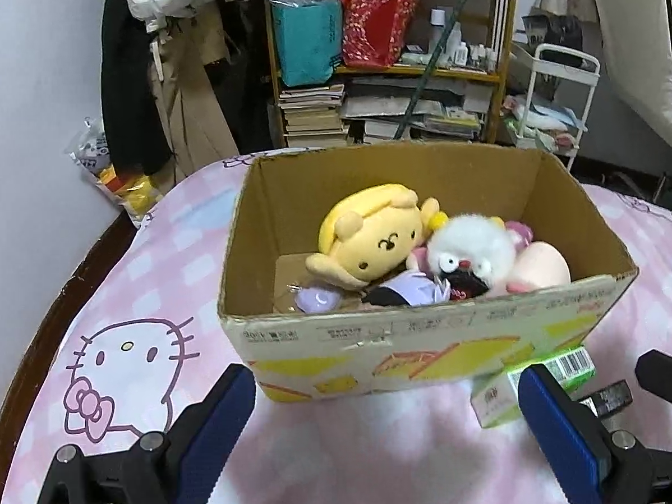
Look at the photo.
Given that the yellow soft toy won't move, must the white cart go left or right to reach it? left
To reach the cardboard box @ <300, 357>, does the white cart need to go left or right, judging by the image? left
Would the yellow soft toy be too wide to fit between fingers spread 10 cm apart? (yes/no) no
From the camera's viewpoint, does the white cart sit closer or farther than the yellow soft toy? farther
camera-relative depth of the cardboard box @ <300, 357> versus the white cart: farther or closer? closer
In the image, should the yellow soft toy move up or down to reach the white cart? up
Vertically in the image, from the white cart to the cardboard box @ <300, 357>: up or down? down
